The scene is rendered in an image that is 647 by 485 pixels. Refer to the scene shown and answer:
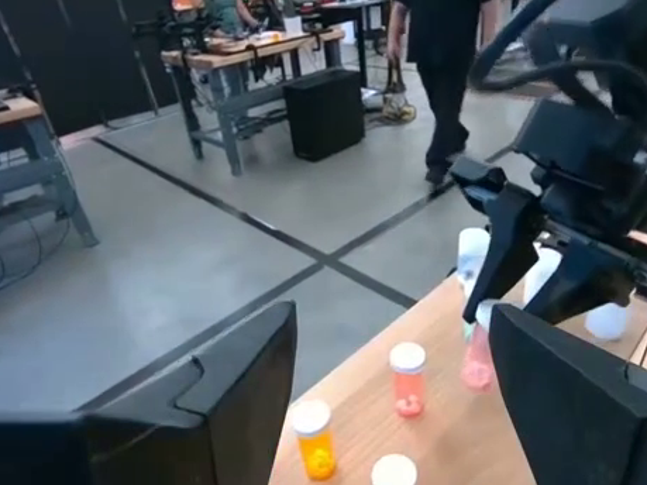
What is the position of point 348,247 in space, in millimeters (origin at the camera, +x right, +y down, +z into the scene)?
(141, 27, 2451)

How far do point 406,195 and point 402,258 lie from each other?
2.371ft

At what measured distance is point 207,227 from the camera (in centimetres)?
281.0

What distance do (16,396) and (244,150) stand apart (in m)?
2.476

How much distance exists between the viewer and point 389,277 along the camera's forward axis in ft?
7.148

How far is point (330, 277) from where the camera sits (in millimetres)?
2241

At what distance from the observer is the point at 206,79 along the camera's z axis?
332.2cm

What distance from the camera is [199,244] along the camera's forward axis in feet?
8.658

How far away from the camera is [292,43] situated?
10.968 feet

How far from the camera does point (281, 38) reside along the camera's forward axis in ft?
10.988

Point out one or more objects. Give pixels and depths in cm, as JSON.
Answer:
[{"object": "pink bottle", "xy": [406, 378], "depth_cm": 34.5}]

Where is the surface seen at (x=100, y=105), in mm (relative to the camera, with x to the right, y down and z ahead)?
(-2119, -1315, 4540)

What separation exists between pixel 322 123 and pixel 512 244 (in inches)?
126.18

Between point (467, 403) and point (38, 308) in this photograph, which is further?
point (38, 308)

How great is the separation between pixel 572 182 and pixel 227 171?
3.399 m

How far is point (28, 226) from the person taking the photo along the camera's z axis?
3.075m

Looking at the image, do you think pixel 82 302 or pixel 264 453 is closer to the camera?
pixel 264 453

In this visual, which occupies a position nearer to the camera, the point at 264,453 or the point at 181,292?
the point at 264,453
